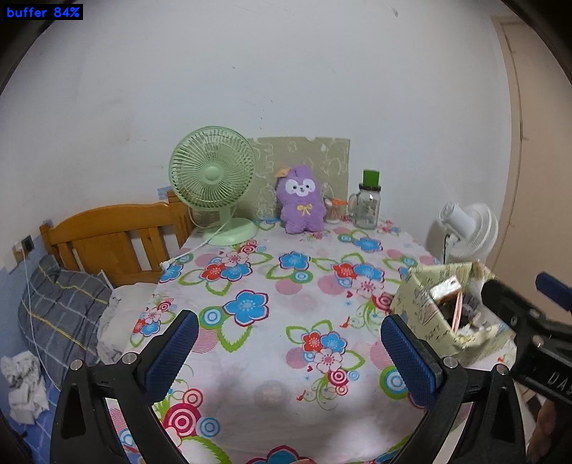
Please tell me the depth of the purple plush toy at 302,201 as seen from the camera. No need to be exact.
Somewhere near 64 centimetres.
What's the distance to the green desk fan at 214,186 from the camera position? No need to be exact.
The depth is 48 centimetres.
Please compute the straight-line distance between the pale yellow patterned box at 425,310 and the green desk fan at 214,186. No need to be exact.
About 49 centimetres, straight-line.
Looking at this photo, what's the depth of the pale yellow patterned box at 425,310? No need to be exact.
Estimated at 24 centimetres.
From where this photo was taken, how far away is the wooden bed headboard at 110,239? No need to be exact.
That's 68 centimetres.
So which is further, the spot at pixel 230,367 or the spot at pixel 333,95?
The spot at pixel 333,95, I'd say.
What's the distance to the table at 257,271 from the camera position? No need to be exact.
It's roughly 49 centimetres from the lens.
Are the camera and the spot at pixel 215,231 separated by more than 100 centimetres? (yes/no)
no
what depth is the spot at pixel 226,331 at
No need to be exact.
Roughly 33 centimetres.
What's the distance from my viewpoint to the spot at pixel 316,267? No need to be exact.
Maybe 49 centimetres.
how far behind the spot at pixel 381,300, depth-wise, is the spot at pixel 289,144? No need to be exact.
About 28 centimetres.
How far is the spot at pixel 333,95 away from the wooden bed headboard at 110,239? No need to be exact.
100 centimetres or so.
